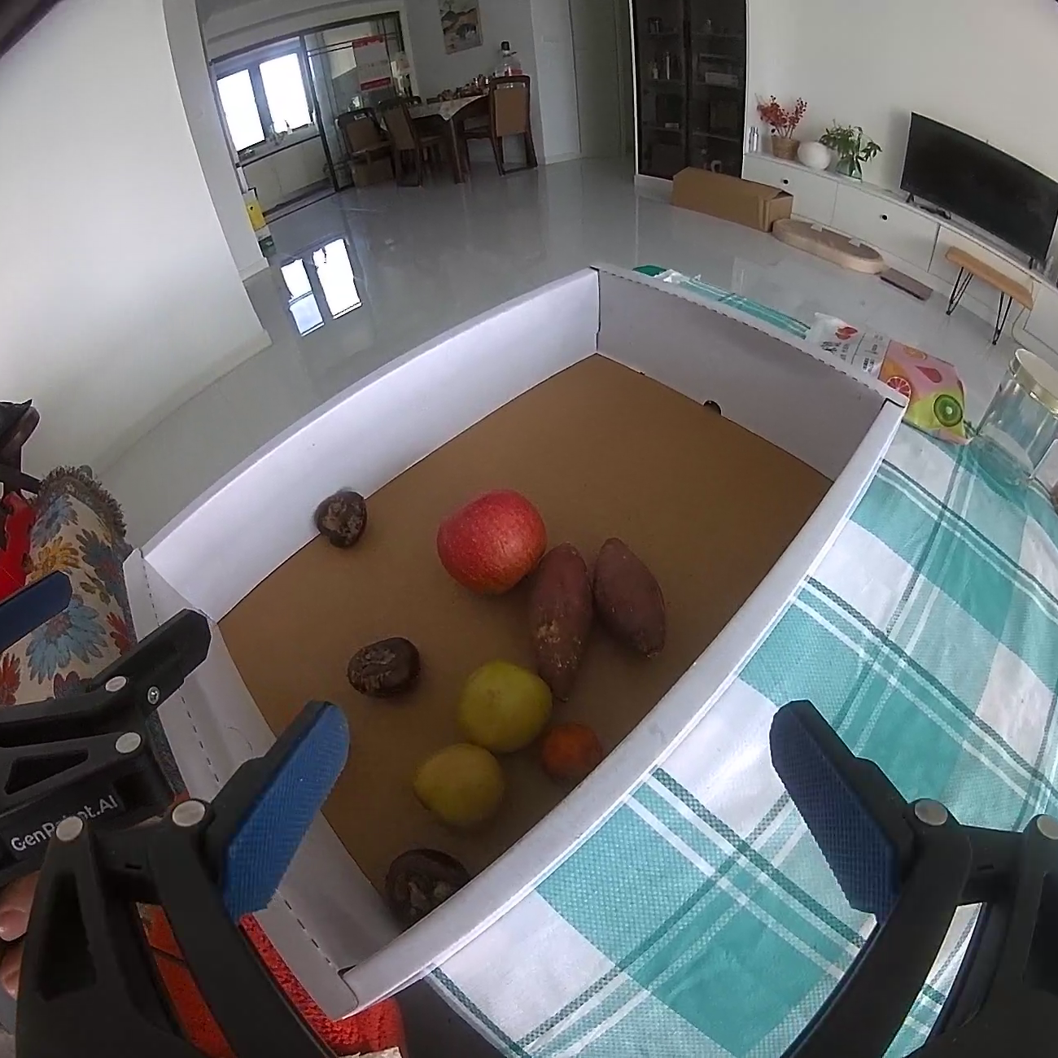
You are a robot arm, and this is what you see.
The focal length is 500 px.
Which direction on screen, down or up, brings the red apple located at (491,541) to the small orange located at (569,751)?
down

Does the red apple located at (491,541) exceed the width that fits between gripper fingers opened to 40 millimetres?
Yes

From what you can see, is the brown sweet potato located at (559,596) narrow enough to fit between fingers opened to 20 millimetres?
No

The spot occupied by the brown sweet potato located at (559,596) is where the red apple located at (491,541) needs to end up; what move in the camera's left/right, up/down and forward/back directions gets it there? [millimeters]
39 right, 32 down, 3 back

